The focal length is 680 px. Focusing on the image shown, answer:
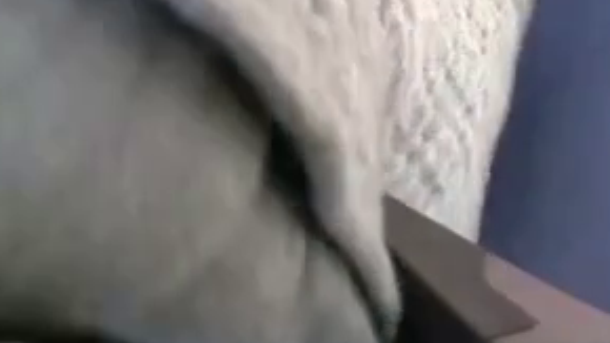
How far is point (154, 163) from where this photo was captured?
62 mm

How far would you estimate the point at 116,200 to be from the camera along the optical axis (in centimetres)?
6.0

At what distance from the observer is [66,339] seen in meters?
0.06

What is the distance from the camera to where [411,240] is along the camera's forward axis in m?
0.08

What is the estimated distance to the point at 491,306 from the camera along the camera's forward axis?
0.07 meters

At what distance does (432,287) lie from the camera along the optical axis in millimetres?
72

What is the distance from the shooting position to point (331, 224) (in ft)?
0.24

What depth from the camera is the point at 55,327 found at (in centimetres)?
5.7
